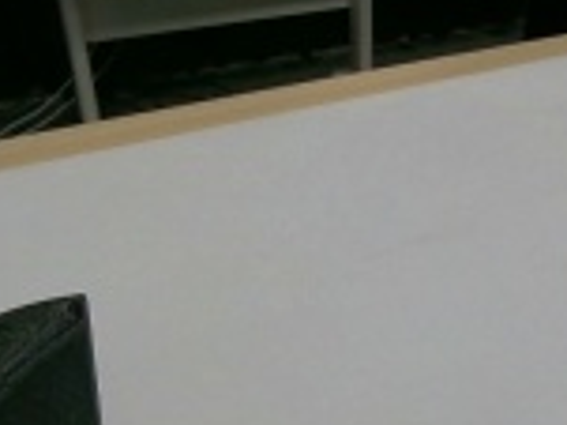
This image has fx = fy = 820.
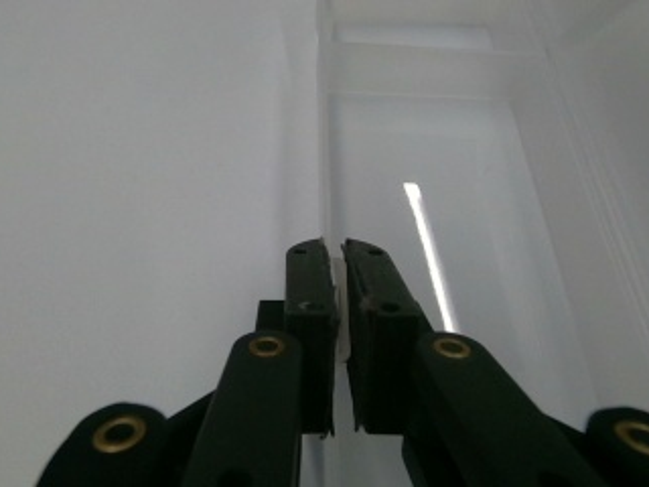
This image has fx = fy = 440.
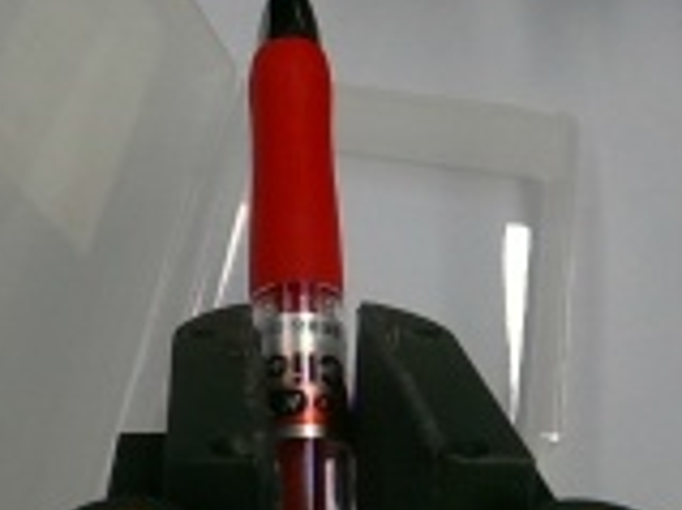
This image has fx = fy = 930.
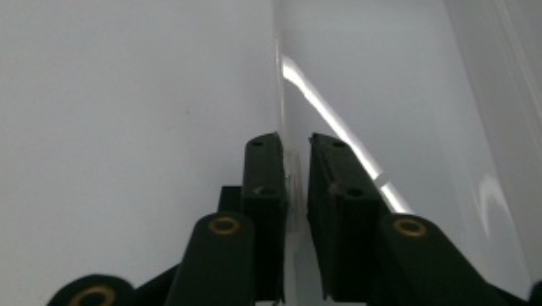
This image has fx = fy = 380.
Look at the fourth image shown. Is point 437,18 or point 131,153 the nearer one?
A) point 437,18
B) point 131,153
B

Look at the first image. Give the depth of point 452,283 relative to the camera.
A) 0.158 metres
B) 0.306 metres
B

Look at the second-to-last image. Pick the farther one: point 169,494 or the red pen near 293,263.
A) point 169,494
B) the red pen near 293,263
B

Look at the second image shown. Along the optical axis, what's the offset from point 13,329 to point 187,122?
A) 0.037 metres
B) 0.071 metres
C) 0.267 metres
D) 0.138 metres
A

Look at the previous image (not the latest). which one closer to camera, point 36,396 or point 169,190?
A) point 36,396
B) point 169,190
A

